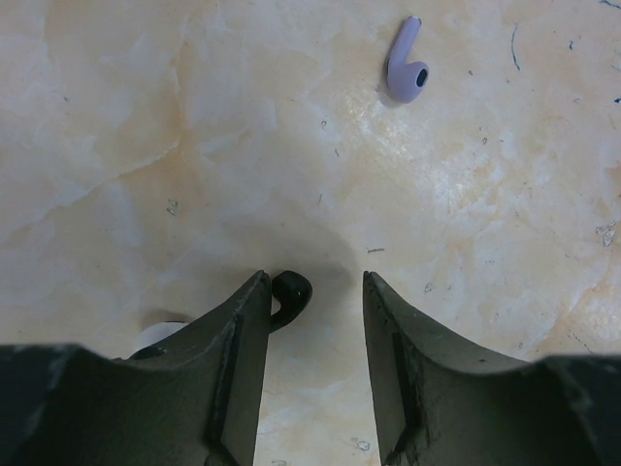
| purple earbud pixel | 405,70 |
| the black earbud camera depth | 0.151 m |
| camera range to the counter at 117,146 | 0.135 m |
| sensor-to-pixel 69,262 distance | 0.138 m |
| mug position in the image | no mug in this image |
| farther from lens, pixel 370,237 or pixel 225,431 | pixel 370,237 |
